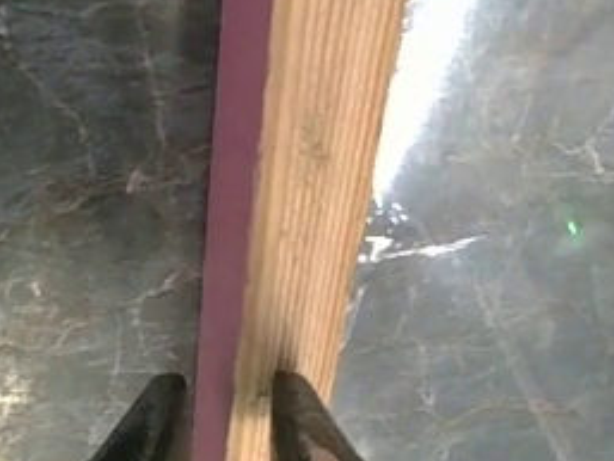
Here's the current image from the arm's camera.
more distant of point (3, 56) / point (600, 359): point (600, 359)
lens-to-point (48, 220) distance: 14.1 cm
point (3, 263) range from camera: 14.3 cm
